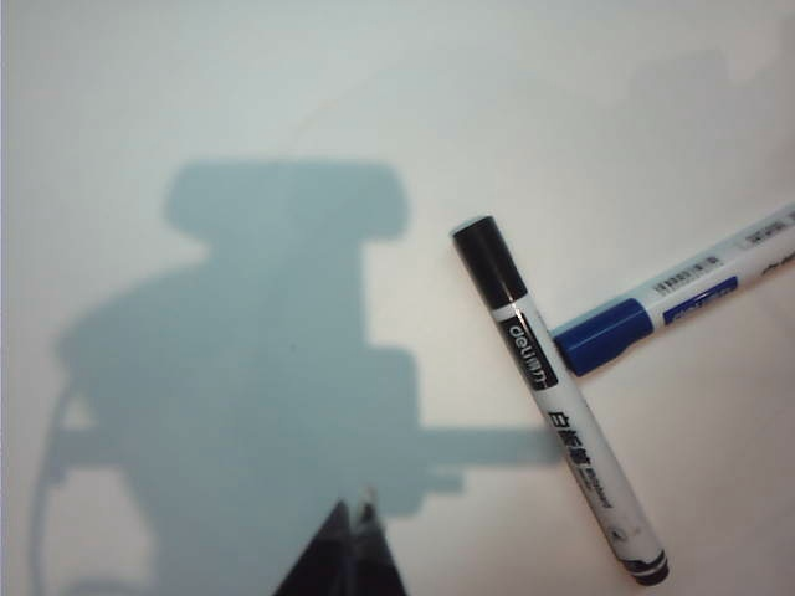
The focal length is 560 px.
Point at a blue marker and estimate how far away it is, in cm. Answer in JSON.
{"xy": [598, 335], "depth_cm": 19.5}
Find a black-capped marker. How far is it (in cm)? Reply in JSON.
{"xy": [481, 247], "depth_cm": 19.5}
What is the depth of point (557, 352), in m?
0.195
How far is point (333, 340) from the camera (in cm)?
21.2
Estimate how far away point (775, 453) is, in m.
0.212
